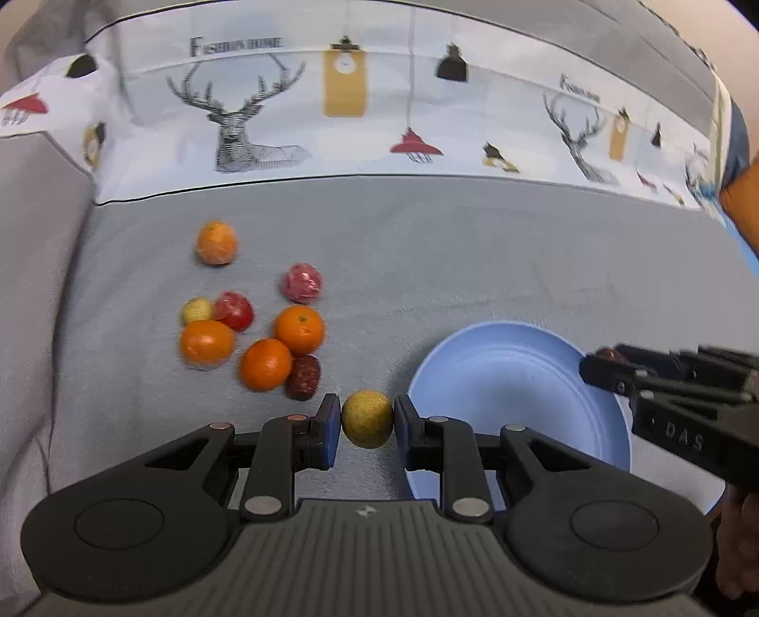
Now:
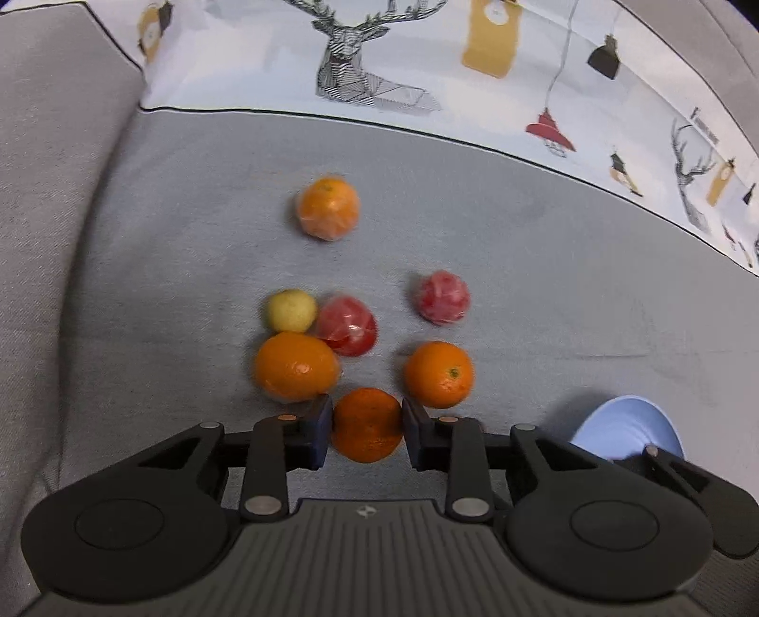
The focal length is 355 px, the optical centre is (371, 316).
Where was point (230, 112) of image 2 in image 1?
[157, 196]
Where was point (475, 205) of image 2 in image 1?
[337, 218]
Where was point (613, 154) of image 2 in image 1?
[486, 146]
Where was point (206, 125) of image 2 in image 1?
[140, 208]
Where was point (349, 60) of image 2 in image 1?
[237, 139]
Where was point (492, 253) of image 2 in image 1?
[352, 247]
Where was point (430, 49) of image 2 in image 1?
[299, 112]
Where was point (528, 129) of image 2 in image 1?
[392, 150]
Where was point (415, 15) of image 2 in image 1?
[281, 89]
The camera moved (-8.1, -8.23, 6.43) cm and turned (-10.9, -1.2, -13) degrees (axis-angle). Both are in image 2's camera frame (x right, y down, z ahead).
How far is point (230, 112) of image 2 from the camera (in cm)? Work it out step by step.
In image 1: (157, 196)
Lens distortion: too large to triangulate
Depth by eye ≈ 24.9 cm
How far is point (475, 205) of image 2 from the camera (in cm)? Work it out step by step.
In image 1: (337, 218)
Lens distortion: too large to triangulate
Depth by eye ≈ 27.0 cm
